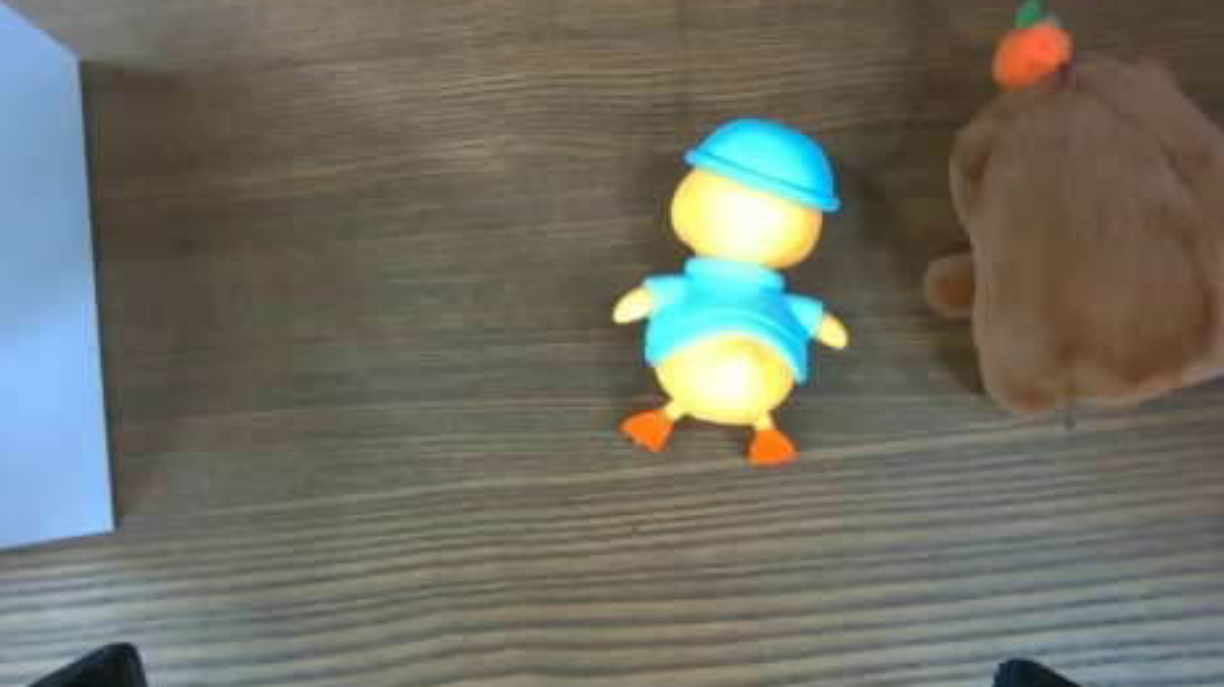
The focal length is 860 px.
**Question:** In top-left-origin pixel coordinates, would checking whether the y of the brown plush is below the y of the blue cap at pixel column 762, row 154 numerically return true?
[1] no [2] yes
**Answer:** [1] no

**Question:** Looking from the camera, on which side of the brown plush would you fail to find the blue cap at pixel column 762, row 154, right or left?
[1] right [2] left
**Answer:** [1] right

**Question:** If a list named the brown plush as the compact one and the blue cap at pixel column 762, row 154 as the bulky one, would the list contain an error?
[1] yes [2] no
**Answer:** [1] yes

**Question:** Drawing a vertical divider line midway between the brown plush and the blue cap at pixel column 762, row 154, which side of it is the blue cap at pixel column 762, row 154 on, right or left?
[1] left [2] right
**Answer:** [1] left

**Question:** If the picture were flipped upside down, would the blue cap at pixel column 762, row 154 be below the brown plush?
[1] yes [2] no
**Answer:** [1] yes

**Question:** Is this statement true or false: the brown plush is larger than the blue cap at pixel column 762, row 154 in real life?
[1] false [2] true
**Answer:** [2] true

